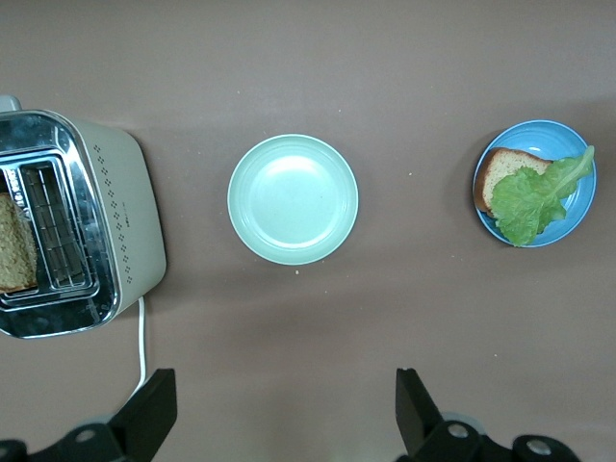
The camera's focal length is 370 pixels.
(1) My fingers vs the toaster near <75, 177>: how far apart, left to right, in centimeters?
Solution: 24.2 cm left, more or less.
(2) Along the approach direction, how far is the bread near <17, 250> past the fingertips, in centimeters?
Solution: 24.6 cm in the pointing direction.
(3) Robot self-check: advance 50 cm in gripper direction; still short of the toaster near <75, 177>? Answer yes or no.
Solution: no
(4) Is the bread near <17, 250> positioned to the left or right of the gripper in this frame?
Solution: Left, judging by the image.
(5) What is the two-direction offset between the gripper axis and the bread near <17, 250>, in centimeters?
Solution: Move the gripper 31.4 cm left and 2.3 cm up.
